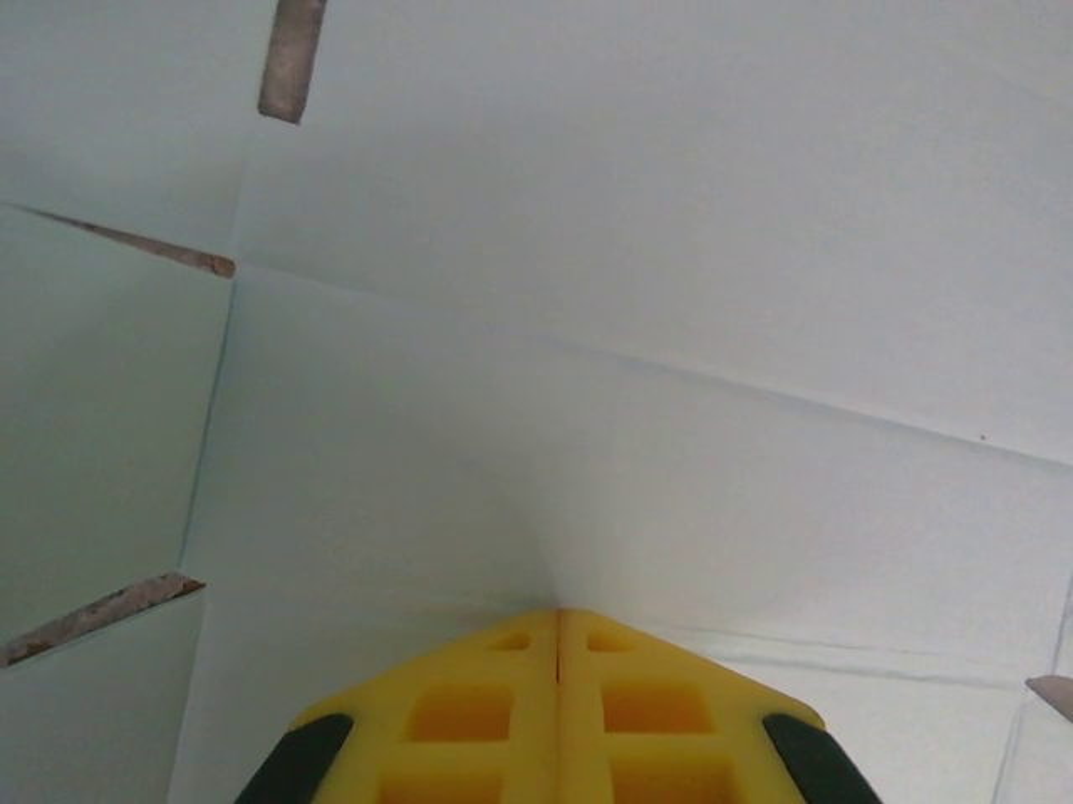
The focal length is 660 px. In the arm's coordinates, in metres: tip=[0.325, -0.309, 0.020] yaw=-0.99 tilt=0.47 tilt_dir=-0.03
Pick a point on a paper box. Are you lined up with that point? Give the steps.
Paper box: at (639, 335)
Going straight down, the gripper lands at: (547, 640)
Offset right in the picture ≈ 0.012 m
Offset up in the picture ≈ 0.044 m
Picture right, in the arm's axes = (cos(yaw), sin(yaw)) = (cos(-0.99), sin(-0.99)) = (0.549, -0.836)
Picture up, in the arm's axes = (-sin(yaw), cos(yaw)) = (0.836, 0.549)
Move = offset right · picture right + offset up · picture up = 0.012 · (0.549, -0.836) + 0.044 · (0.836, 0.549) = (0.043, 0.014) m
Goal = tip + move = (0.325, -0.309) + (0.043, 0.014) = (0.368, -0.295) m
Length of the move = √(0.043² + 0.014²) = 0.045 m
Lined up (within 0.02 m)? 0.045 ≥ 0.02, so no
